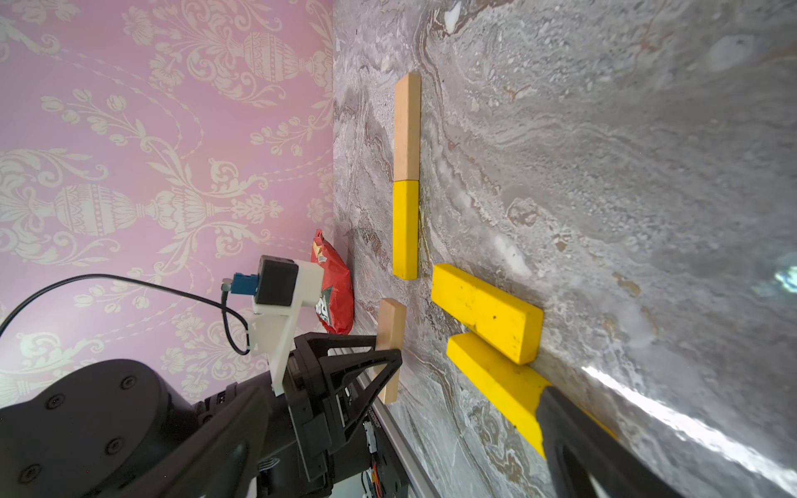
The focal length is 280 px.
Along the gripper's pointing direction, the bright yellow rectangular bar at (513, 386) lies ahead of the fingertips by 40 millimeters.
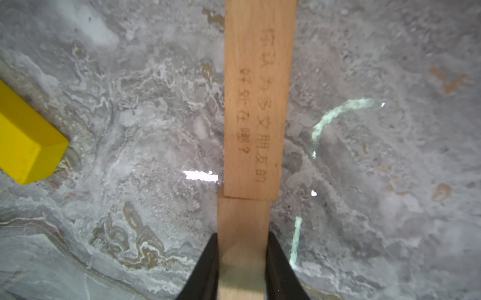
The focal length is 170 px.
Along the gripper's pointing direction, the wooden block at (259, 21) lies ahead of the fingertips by 7 millimeters.
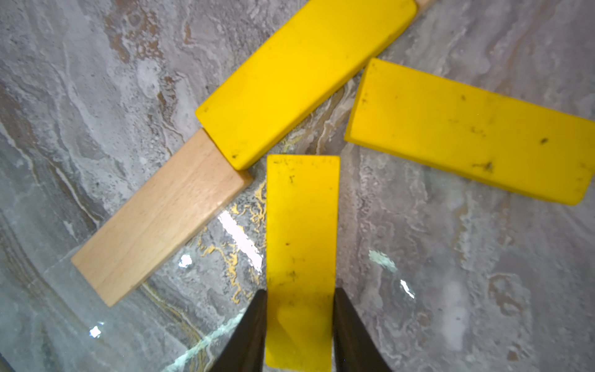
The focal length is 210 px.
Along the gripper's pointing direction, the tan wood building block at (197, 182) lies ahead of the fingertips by 18 millimeters.
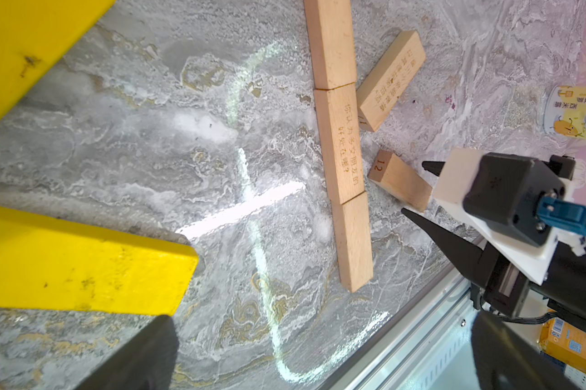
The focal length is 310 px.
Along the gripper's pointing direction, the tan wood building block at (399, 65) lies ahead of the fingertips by 163 millimeters.
